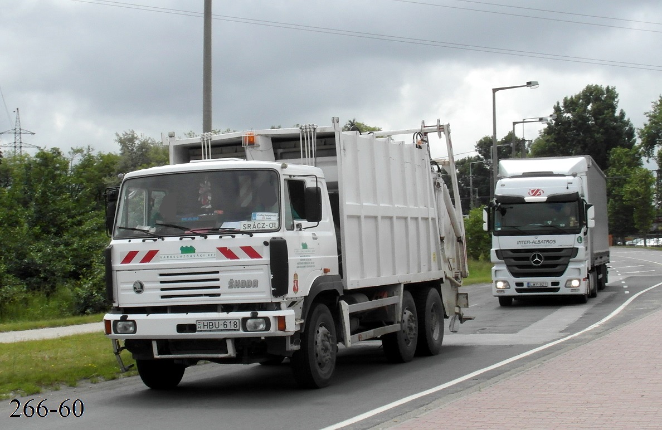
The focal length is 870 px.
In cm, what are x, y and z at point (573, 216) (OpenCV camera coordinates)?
(622, 5, 2220)

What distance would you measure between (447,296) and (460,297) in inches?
16.7

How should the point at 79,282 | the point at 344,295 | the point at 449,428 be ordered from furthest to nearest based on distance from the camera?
the point at 79,282 → the point at 344,295 → the point at 449,428

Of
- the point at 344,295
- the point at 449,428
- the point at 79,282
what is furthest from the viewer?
the point at 79,282

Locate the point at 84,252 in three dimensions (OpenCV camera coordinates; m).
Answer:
(-7.93, 1.19, 27.86)

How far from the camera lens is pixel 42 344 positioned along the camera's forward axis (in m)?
14.8

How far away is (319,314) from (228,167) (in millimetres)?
1962

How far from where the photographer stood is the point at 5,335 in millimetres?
17344

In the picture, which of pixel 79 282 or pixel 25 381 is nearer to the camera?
pixel 25 381

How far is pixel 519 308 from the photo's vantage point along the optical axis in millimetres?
22812

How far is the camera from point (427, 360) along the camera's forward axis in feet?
42.5

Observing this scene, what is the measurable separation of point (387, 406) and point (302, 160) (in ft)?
12.1

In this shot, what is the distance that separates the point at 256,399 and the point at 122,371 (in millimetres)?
1896

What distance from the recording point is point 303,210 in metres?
9.72

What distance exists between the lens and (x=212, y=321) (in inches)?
359

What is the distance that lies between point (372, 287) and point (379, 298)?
0.30m

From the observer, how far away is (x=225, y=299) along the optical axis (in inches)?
361

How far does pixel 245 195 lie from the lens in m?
9.50

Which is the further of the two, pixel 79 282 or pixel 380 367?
pixel 79 282

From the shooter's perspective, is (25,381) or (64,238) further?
(64,238)

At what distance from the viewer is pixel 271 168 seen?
9.58 m

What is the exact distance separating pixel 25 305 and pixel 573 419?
19786 mm

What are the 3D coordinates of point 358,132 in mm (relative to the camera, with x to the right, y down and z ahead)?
(354, -1078, 11359)
